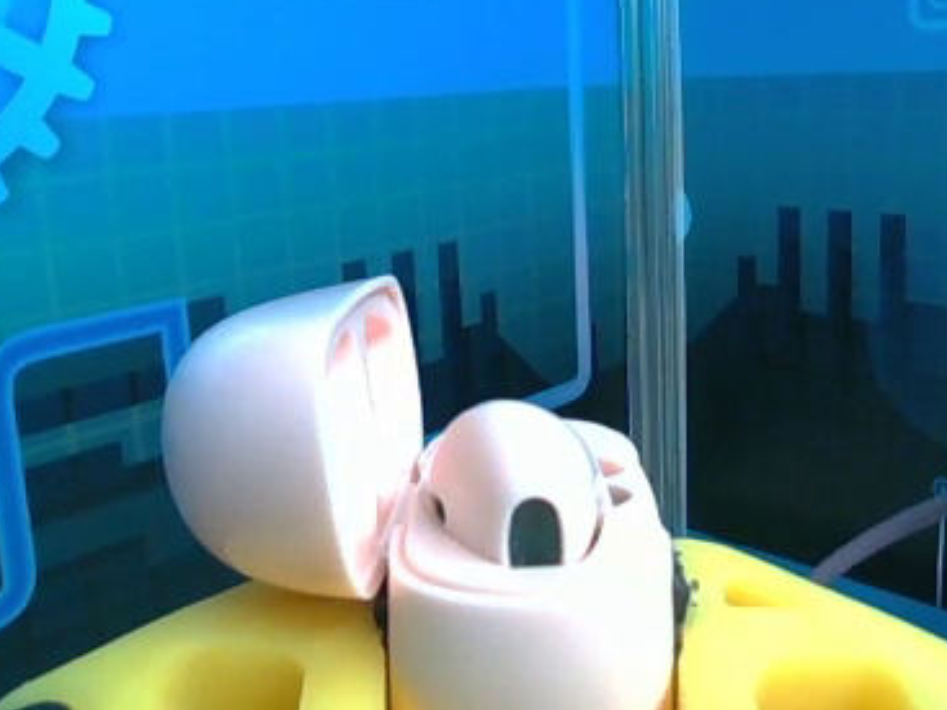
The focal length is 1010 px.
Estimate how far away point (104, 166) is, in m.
0.549
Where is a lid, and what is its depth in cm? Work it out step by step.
Location: (295, 404)
Edge pixels: (292, 298), (292, 589)
Apparent size = 589 − 298 = 291 px
Real size ≈ 2.3 cm
Distance from the camera = focal length × real size / apparent size = 1010 × 2.3 / 291 = 8.0 cm
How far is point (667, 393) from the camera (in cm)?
90.2
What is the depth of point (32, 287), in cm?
52.5
